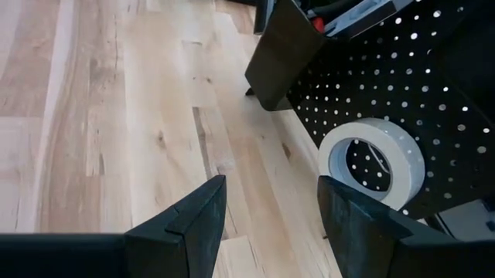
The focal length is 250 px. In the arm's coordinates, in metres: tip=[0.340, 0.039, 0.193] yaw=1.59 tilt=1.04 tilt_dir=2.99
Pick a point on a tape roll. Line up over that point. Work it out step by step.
Tape roll: at (373, 163)
Where the gripper would land: (203, 269)
Error right in the picture ≈ 0.185 m
Error up in the picture ≈ 0.114 m
Picture right, in the arm's axes = (cos(yaw), sin(yaw)) = (cos(1.59), sin(1.59)) = (-0.019, 1.000)
Picture up, in the arm's axes = (-sin(yaw), cos(yaw)) = (-1.000, -0.019)
Move = error right * picture right + error up * picture up = 0.185 * (-0.019, 1.000) + 0.114 * (-1.000, -0.019) = (-0.118, 0.183) m
New position = tip + move = (0.340, 0.039) + (-0.118, 0.183) = (0.222, 0.222) m
Distance to move = sqrt((-0.118)^2 + 0.183^2) = 0.218 m
Lined up already (within 0.02 m)? 0.218 >= 0.02, so no
